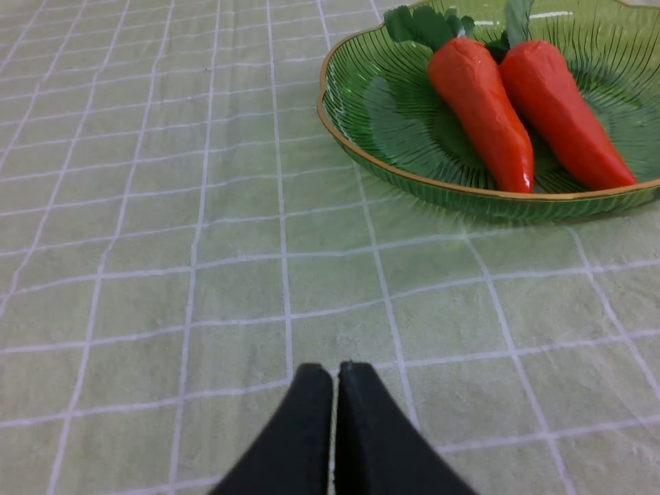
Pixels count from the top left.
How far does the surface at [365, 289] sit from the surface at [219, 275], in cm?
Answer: 7.6 cm
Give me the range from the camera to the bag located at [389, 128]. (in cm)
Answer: not in view
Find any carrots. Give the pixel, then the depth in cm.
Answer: [480, 109], 35.9 cm
